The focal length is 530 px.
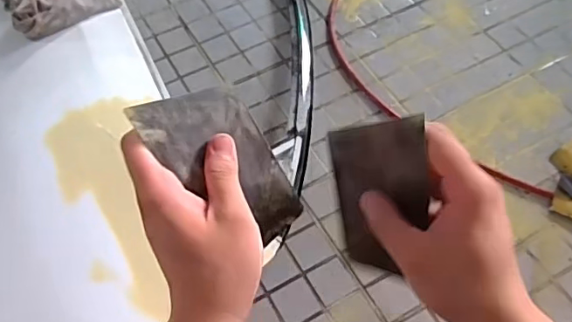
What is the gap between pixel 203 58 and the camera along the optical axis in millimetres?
1306

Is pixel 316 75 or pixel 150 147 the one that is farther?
pixel 316 75

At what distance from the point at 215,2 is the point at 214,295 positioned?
123.4 cm

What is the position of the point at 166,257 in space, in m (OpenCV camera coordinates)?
(-0.074, 0.060, 0.326)

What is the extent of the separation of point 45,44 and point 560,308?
3.597 ft

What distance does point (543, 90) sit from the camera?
1266 millimetres

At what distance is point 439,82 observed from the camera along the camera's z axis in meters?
1.283

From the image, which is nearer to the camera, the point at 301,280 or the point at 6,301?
the point at 6,301

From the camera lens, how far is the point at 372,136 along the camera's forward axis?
0.359 metres

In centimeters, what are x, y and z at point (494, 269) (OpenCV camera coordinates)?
(12.3, 6.4, 31.5)

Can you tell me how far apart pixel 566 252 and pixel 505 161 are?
221mm

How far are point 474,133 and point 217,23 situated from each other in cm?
69.0

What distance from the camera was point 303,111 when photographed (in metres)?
1.098

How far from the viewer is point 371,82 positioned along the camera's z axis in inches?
49.34

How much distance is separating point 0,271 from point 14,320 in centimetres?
7.7

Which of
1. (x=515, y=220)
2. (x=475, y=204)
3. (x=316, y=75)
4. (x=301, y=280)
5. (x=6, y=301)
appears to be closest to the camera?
(x=475, y=204)

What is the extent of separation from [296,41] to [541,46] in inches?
24.95

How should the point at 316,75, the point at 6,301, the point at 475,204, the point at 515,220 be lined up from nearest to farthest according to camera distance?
1. the point at 475,204
2. the point at 6,301
3. the point at 515,220
4. the point at 316,75

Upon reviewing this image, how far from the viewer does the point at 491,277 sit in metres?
0.314

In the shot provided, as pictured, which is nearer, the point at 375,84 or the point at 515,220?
the point at 515,220

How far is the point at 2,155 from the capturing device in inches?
34.83

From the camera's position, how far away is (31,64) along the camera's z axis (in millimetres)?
990

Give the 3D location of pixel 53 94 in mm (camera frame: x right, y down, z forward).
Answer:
(-421, -120, 949)
